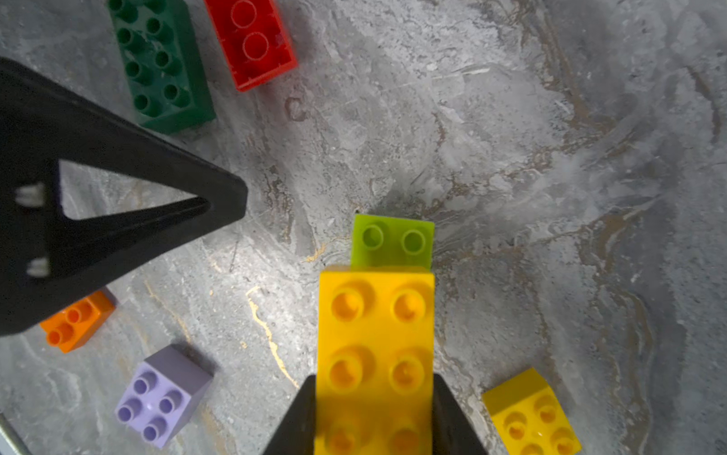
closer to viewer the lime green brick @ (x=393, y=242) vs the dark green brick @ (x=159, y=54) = lime green brick
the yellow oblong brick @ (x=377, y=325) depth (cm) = 8
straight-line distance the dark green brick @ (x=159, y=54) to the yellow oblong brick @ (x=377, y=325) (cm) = 16
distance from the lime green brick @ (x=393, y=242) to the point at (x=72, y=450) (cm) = 23
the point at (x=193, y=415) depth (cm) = 18
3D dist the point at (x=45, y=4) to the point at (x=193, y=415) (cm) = 23
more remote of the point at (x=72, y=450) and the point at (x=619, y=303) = point at (x=72, y=450)
